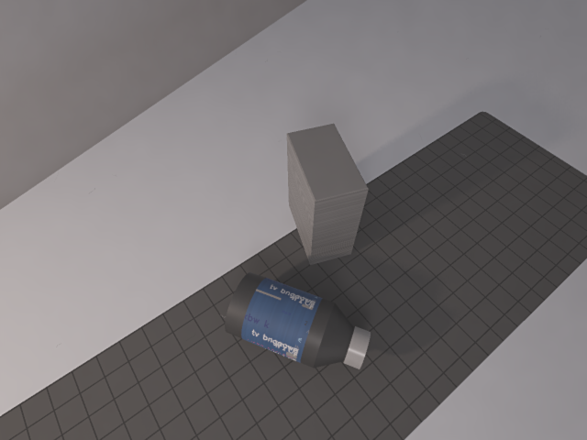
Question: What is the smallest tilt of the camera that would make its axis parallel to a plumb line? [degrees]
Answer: Approximately 34°

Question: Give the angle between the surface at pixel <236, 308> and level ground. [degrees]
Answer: Approximately 29°

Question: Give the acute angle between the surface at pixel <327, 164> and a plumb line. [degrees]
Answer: Approximately 90°

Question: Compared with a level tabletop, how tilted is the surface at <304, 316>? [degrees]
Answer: Approximately 1°

